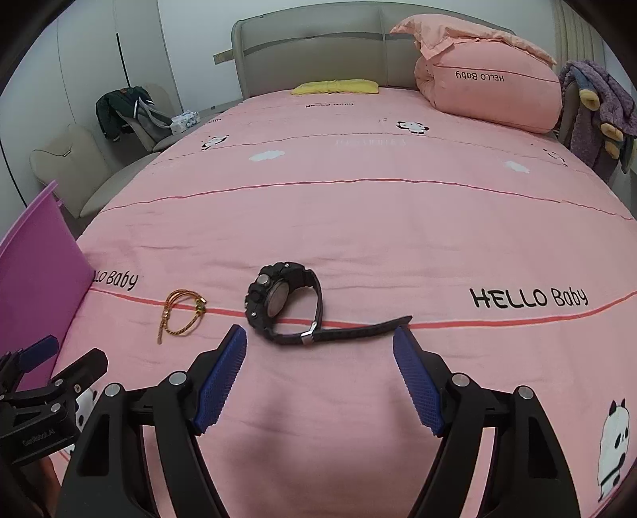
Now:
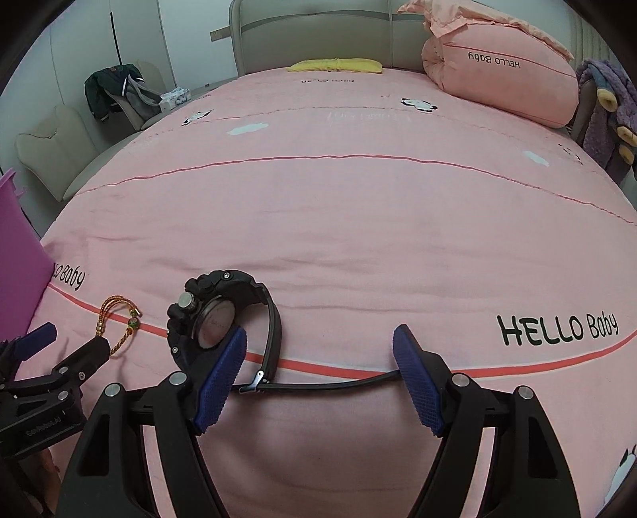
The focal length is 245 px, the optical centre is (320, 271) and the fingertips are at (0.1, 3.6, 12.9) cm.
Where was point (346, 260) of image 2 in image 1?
[361, 257]
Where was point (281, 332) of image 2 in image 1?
[322, 303]
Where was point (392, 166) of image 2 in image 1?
[391, 187]
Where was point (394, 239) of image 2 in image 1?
[395, 241]
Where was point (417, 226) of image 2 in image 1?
[412, 231]
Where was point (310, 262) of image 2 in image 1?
[335, 259]
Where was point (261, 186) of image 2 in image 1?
[290, 206]
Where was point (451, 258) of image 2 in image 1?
[437, 252]
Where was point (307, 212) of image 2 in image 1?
[329, 225]
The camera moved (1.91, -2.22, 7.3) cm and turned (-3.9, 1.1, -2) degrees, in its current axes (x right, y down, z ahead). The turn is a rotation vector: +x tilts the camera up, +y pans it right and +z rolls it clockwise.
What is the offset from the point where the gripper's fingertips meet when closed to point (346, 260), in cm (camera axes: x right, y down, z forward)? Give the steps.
Same point in image 1: (361, 257)
Lens distortion: too large to triangulate
Estimated depth ≈ 17.0 cm
Right of the camera = (x − centre x) × depth ÷ focal length = (346 − 320) × 17.0 ÷ 245 = 1.8 cm
Down from the camera = (y − centre y) × depth ÷ focal length = (260 − 271) × 17.0 ÷ 245 = -0.8 cm
Offset = (right, down, depth) − fingertips = (1.8, -0.8, 17.0) − (0.1, 3.6, 12.9) = (1.7, -4.4, 4.1) cm
Between the fingers? no
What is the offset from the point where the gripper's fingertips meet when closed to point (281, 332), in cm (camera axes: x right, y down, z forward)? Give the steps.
Same point in image 1: (322, 303)
Lens distortion: small
With the camera's turn undone = (322, 303) rotated by (3.9, -1.1, 2) degrees = (316, 286)
Parallax in y = 286 − 332 = -46 px
Pixels from centre = 286 − 271 = 15 px
Depth = (focal length × move down − pixels from centre × move ahead) ÷ parallax = (245 × (-2.22) − 15 × 7.3) ÷ (-46) = (-543.9 − 109.5) ÷ (-46) = -653.4 ÷ (-46) = 14.2 cm
Right of the camera ≈ -2.3 cm
Down from the camera ≈ 3.7 cm
Offset = (right, down, depth) − fingertips = (-2.3, 3.7, 14.2) − (0.1, 3.6, 12.9) = (-2.4, 0.1, 1.3) cm
Between the fingers? maybe
